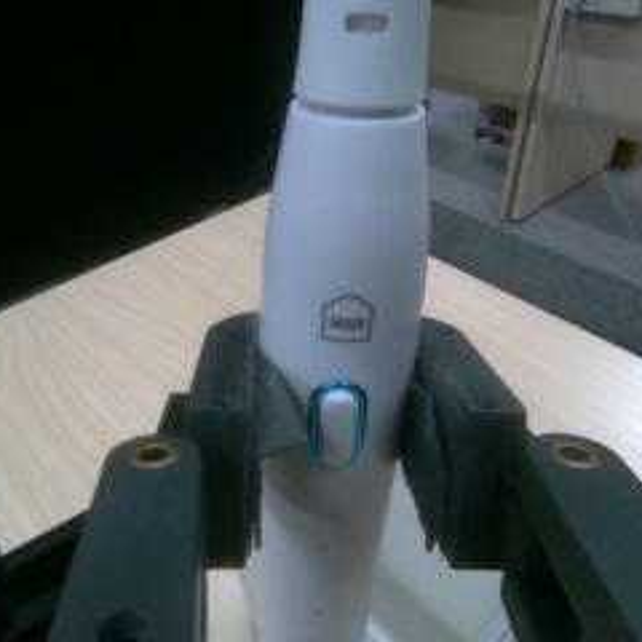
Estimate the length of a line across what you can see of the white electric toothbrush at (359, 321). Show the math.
Real size ≈ 2.4 cm
Endpoints: (260, 314), (417, 326)
Size in pixels = √((417 - 260)² + (326 - 314)²) = 157 px
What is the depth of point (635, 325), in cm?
142.2
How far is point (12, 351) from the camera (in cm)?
46.8
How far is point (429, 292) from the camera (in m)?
0.495
